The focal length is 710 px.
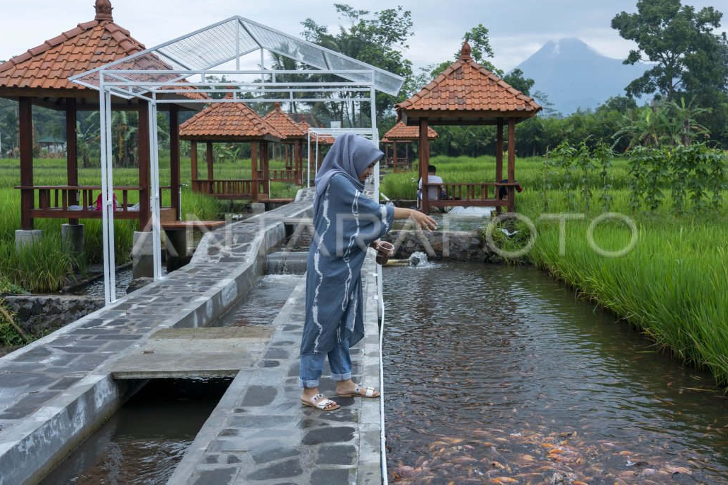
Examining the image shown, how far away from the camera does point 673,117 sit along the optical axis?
1337 inches

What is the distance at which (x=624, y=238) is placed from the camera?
27.6 feet

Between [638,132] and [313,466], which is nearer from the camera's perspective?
[313,466]

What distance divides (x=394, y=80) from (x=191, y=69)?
2.07m

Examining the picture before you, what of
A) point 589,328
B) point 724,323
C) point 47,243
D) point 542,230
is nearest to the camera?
point 724,323

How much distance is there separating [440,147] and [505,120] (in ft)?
91.4

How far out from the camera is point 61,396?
395 centimetres

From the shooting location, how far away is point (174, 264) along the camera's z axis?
10678 millimetres

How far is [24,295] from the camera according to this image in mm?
7395

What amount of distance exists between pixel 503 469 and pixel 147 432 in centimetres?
208

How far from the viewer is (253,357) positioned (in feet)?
15.7

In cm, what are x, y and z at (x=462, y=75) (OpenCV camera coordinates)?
(179, -302, 1281)

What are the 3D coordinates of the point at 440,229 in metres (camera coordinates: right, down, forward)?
(1.30, -0.22, 12.15)

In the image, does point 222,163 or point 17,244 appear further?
point 222,163

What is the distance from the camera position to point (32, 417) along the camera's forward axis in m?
3.60

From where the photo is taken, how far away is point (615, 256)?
766cm

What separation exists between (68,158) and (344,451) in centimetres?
908

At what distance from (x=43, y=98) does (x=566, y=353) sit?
784cm

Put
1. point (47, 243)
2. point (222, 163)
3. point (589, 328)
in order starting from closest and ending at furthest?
1. point (589, 328)
2. point (47, 243)
3. point (222, 163)

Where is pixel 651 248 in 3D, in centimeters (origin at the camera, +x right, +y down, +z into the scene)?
(300, 6, 737)

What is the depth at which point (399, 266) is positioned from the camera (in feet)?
36.8

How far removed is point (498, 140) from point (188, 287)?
340 inches

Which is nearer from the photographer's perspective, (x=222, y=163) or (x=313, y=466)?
(x=313, y=466)
